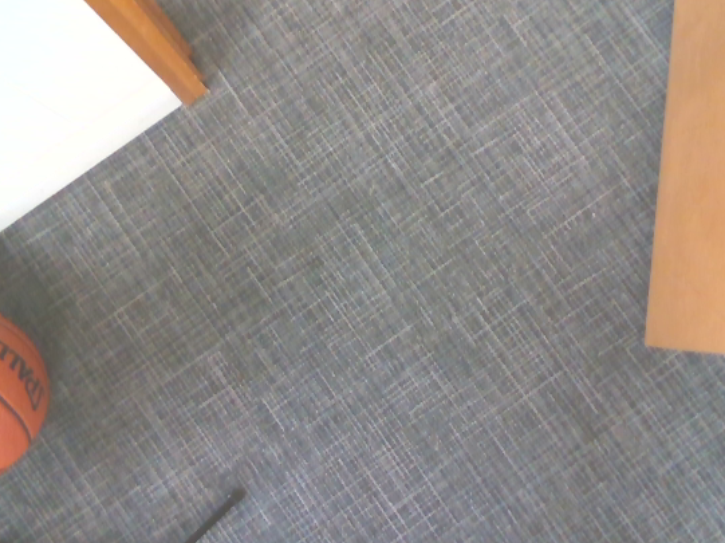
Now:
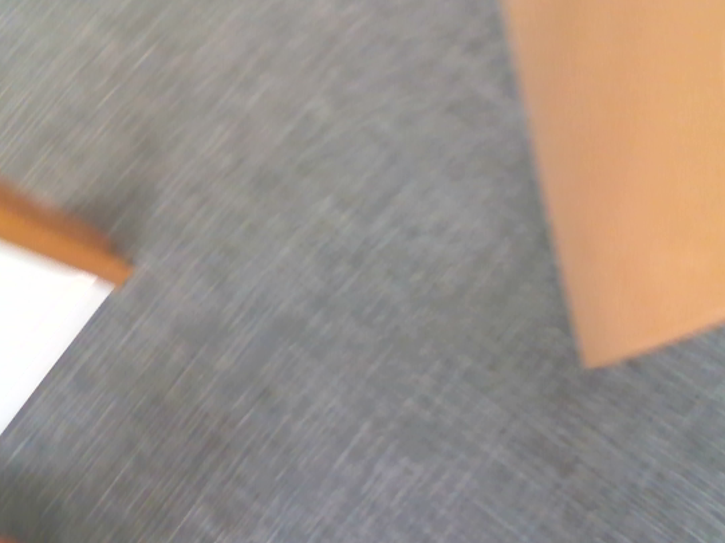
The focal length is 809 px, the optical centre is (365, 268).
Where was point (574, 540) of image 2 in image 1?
[574, 503]
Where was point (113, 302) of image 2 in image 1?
[182, 116]
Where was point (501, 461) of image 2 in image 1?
[529, 406]
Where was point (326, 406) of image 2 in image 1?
[371, 296]
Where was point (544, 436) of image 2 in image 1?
[580, 395]
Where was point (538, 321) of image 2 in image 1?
[614, 281]
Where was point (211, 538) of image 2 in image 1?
[220, 385]
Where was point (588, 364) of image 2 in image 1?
[650, 341]
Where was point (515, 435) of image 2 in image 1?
[551, 385]
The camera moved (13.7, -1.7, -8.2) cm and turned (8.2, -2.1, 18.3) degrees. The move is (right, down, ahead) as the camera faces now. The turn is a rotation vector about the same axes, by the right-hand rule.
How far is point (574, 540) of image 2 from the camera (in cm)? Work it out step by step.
Match in image 1: (574, 503)
Lens distortion: small
Corrected for the turn = (574, 503) rotated by (-8.2, 2.1, -18.3) degrees = (703, 547)
Shift in x = 703 - 574 = 129 px
Pixels from centre = 703 - 365 = 338 px
Depth = (focal length × move right - pixels from centre × move ahead) / shift = (809 × 13.7 - 338 × (-8.2)) / 129 = (11083.3 - (-2771.6)) / 129 = 13854.9 / 129 = 107.4 cm
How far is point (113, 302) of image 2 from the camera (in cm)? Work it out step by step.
Match in image 1: (182, 116)
Lens distortion: small
Corrected for the turn = (182, 116) rotated by (-8.2, 2.1, -18.3) degrees = (195, 291)
Shift in x = 195 - 113 = 82 px
Pixels from centre = 195 - 365 = -170 px
Depth = (focal length × move right - pixels from centre × move ahead) / shift = (809 × 13.7 - (-170) × (-8.2)) / 82 = (11083.3 - 1394) / 82 = 9689.3 / 82 = 118.2 cm
